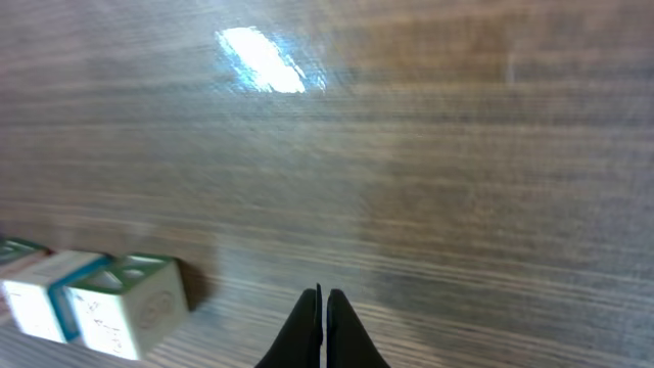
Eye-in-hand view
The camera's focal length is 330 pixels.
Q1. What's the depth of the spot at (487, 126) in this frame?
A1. Roughly 90 mm.

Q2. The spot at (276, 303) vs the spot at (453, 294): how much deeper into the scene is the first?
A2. Roughly 27 mm.

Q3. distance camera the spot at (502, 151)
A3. Roughly 91 mm.

